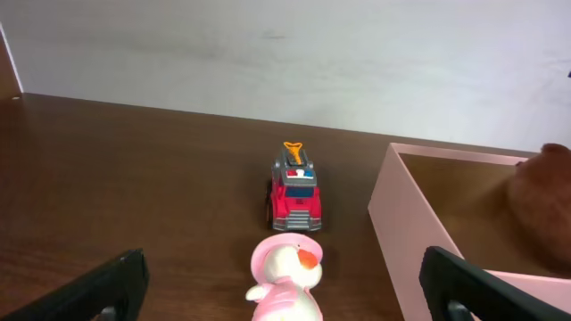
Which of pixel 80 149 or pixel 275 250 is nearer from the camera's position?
pixel 275 250

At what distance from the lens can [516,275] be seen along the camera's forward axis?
191 millimetres

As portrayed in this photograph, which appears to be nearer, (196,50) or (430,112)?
(196,50)

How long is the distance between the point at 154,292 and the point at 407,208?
0.829 ft

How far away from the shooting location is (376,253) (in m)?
0.332

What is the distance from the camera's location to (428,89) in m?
0.586

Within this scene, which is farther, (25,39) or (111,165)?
(25,39)

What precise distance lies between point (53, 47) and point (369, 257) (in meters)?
0.696

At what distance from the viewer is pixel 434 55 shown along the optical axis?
0.551 metres

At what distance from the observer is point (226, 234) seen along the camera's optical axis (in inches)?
13.06

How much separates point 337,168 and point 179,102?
0.366 meters

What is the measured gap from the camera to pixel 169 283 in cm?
27.0

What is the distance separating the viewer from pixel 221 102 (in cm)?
61.5

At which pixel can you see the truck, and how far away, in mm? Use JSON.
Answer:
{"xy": [294, 198], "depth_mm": 319}

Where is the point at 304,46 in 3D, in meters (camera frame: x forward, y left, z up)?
(0.553, -0.036, 0.219)

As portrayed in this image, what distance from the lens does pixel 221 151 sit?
0.495 meters

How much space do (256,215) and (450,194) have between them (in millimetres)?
257

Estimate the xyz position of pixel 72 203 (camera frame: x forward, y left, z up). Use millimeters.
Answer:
(347, 258, -51)
